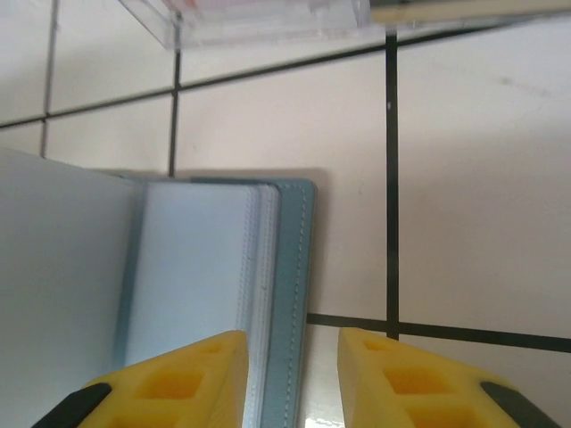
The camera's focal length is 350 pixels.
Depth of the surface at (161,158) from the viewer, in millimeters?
167
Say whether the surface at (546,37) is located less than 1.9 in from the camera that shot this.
no
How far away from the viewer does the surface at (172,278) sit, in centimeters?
13.9
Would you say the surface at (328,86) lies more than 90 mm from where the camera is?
yes
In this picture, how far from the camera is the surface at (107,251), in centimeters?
13.2
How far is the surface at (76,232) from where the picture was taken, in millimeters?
119
